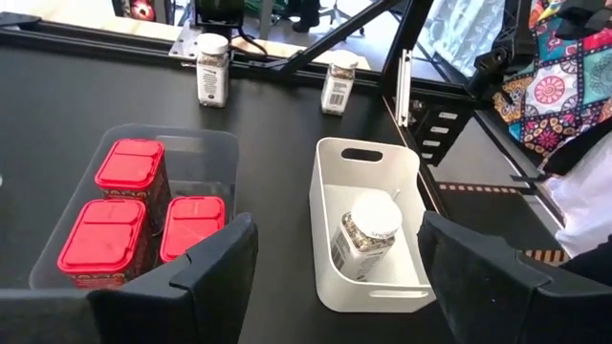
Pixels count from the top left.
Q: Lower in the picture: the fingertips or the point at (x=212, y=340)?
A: The point at (x=212, y=340)
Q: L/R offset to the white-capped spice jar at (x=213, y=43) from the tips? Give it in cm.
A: 15.3 cm left
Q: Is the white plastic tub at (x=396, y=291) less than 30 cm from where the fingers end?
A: Yes
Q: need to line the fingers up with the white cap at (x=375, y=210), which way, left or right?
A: Right
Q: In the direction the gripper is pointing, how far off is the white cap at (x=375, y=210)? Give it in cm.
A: 16.7 cm
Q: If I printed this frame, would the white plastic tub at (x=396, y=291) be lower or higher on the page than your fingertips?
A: Lower
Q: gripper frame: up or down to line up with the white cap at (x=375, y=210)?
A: Down
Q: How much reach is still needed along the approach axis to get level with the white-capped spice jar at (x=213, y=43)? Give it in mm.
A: 400 mm
